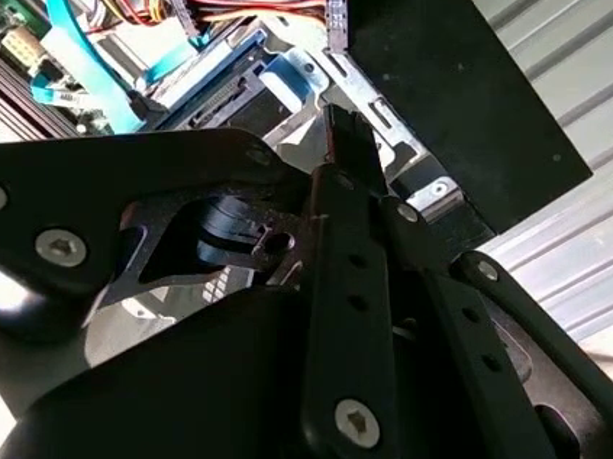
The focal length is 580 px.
Question: Can you tell how far the point at (563, 362) is from the camera (millimetres)? Number only.
Answer: 106

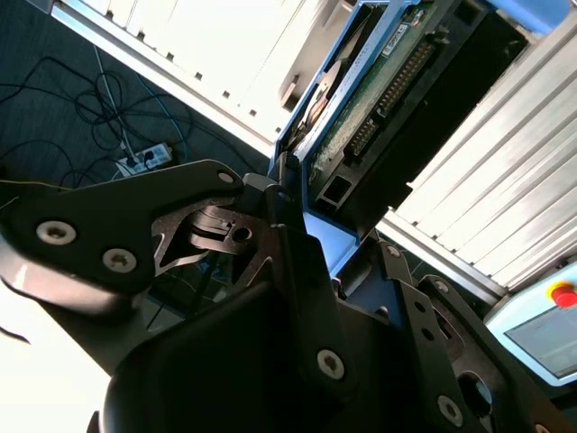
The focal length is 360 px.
Question: Can you tell how far the point at (176, 152) is from the camera (millimetres)? Number only.
Answer: 1407

